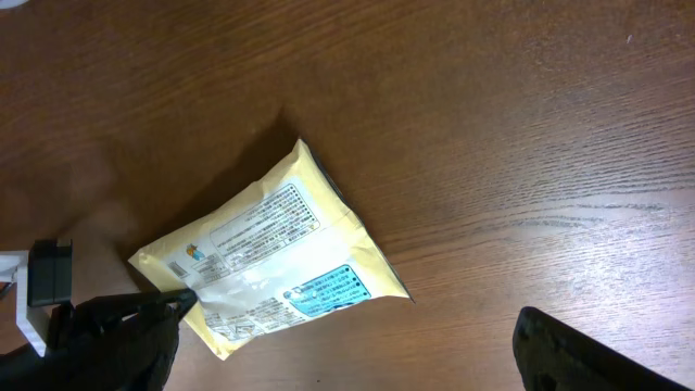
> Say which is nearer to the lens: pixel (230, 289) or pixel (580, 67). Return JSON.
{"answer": "pixel (580, 67)"}
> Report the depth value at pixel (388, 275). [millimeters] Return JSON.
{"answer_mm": 280}
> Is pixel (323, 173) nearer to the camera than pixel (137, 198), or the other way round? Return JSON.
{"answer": "pixel (323, 173)"}
